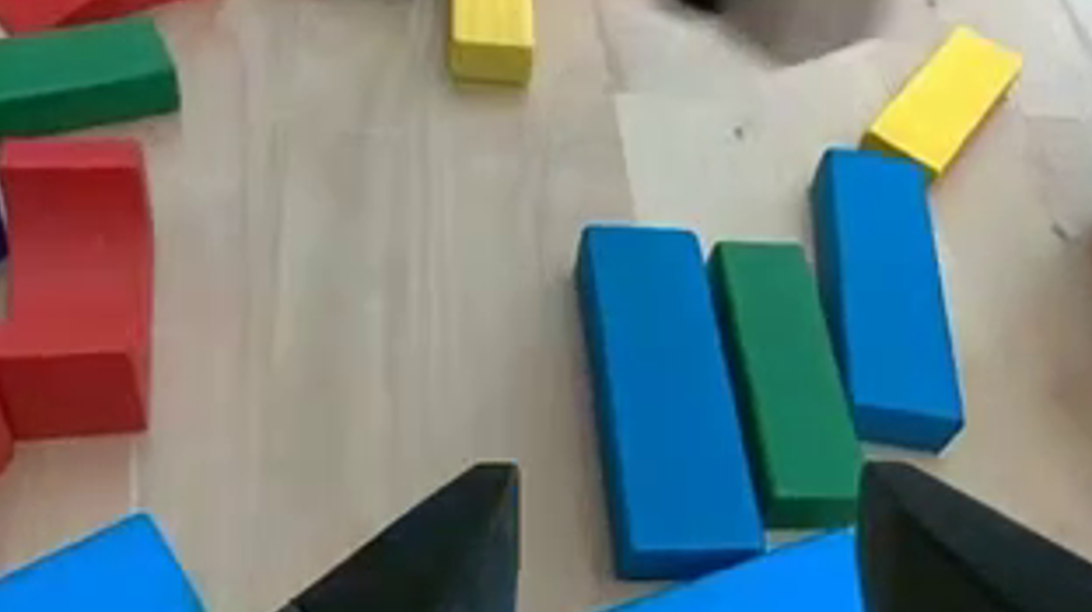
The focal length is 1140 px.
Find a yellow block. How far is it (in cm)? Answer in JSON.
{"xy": [946, 92], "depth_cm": 34.4}
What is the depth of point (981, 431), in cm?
27.8
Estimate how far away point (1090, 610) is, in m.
0.073
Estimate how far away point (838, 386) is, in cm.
26.2
